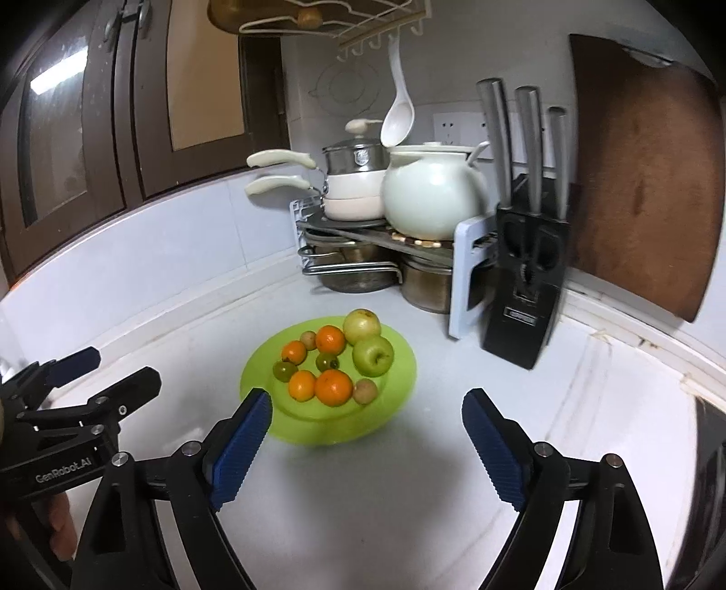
The range from the camera to the point at (495, 226) is 33.9 centimetres.
The point at (183, 334) lies at roughly 45.7 centimetres from the camera.
The range from the camera to the point at (418, 346) is 38.6 centimetres.
When the point at (173, 413) and the point at (456, 538) are compared by distance to the camera, the closer is the point at (456, 538).
For the point at (247, 521) versus the point at (212, 307), the deeper object is the point at (212, 307).
The direct distance between the point at (183, 334) and the point at (456, 538) works out to 54.0 centimetres.
